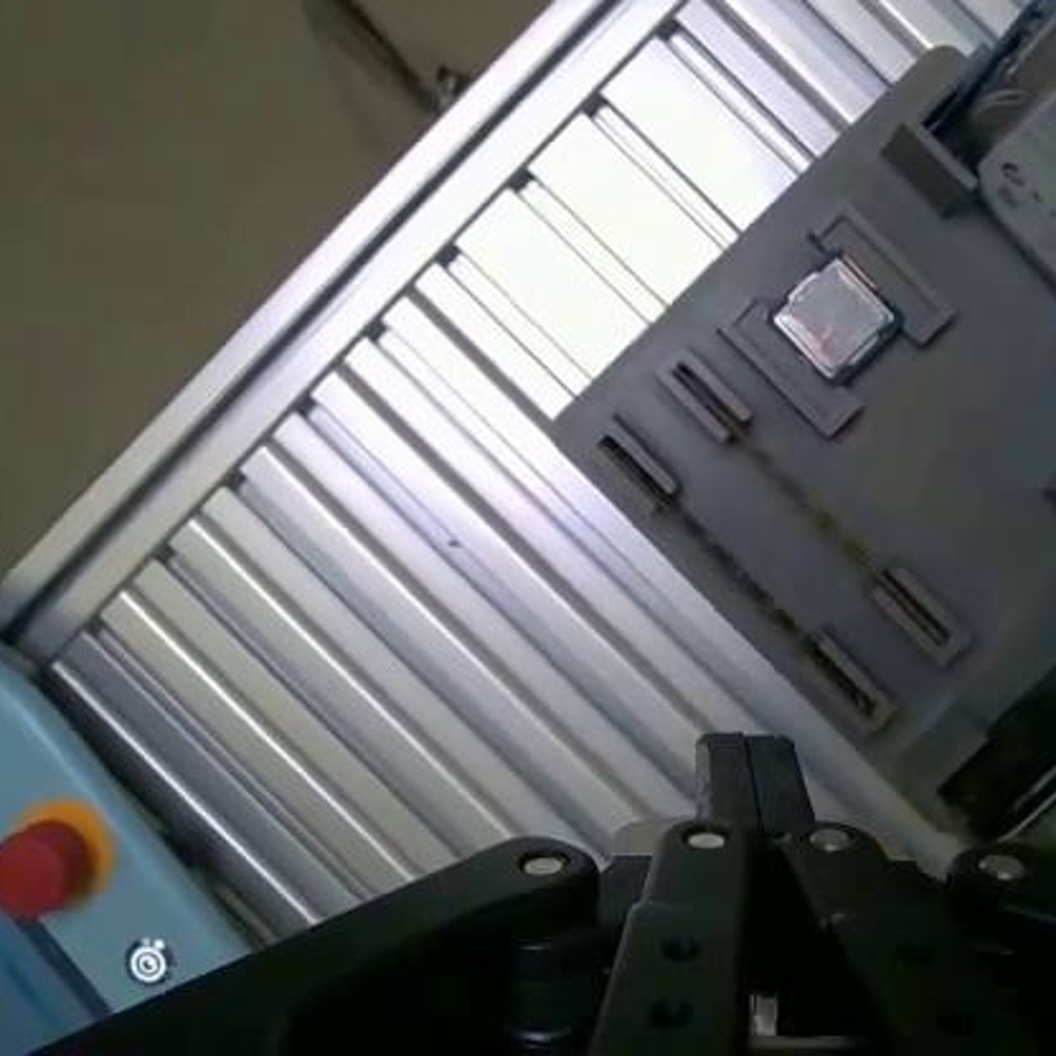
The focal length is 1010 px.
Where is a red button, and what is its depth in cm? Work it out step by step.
Position in the image: (39, 871)
Endpoints: (19, 831), (58, 908)
Apparent span = √((58 − 19)² + (908 − 831)²) = 86 px
Actual span ≈ 2.9 cm
Distance = focal length × actual span / apparent span = 1010 × 2.9 / 86 = 34.1 cm
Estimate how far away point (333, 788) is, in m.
0.384
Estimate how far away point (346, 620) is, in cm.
38.3
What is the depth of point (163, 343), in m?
1.188
